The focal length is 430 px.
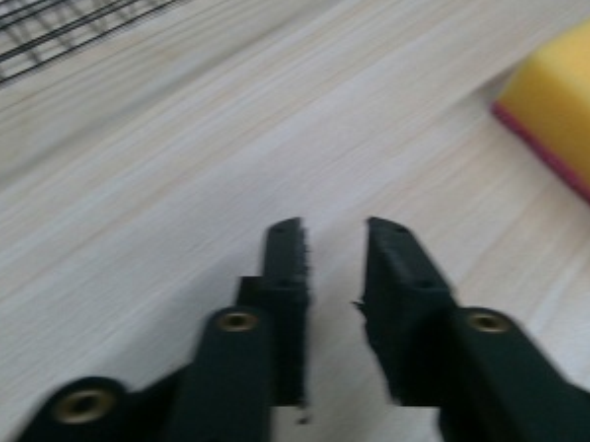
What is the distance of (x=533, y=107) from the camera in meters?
0.154

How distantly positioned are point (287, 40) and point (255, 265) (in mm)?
99

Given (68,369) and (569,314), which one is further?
(569,314)

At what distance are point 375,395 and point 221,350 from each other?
2.83 inches

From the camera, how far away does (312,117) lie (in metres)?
0.160

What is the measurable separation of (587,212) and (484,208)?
40mm

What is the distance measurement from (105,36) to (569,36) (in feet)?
0.563

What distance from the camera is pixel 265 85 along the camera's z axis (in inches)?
6.48

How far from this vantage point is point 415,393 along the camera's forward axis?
0.254 feet

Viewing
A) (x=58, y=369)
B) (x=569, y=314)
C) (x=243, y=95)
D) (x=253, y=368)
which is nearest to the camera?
(x=253, y=368)

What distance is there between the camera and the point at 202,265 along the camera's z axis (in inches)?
5.15

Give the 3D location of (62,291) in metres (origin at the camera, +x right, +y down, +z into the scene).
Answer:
(-0.067, 0.020, 0.123)

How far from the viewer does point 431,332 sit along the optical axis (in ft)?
0.245

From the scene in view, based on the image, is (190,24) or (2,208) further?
(190,24)

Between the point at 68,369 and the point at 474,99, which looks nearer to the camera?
the point at 68,369

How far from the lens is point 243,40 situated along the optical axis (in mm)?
174

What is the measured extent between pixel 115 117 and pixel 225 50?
0.051 meters

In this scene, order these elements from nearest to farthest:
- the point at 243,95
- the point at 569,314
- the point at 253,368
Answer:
the point at 253,368, the point at 569,314, the point at 243,95

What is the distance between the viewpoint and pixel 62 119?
0.486 ft

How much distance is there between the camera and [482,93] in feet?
0.576

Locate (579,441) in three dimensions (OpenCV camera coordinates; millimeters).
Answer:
(32, 24, 47)

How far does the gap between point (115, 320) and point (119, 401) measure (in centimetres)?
6.9

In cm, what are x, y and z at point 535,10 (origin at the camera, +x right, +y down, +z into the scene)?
(11.6, -10.1, 20.4)
